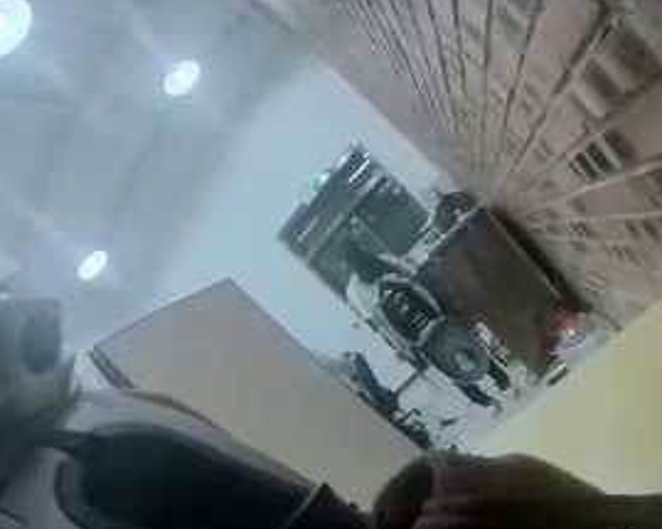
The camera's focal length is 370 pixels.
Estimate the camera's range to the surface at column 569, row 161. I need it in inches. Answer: 20.3
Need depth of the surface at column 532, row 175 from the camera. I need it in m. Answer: 0.812
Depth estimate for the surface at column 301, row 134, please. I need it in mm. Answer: 5553
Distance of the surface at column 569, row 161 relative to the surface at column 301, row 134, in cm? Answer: 533.6
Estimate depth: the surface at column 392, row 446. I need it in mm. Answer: 2010
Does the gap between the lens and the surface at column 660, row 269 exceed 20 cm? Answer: yes
